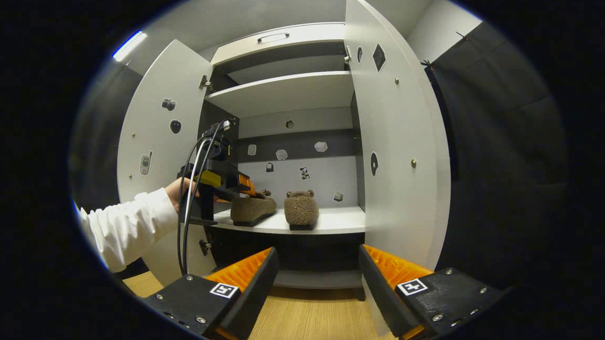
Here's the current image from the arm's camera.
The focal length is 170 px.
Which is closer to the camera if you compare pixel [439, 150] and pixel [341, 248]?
pixel [439, 150]
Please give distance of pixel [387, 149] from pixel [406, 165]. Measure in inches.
roughly 2.4 inches
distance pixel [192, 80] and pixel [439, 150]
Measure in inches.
roughly 23.2 inches
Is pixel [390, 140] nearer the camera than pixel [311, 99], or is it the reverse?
pixel [390, 140]
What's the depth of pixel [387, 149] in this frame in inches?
roughly 8.2 inches
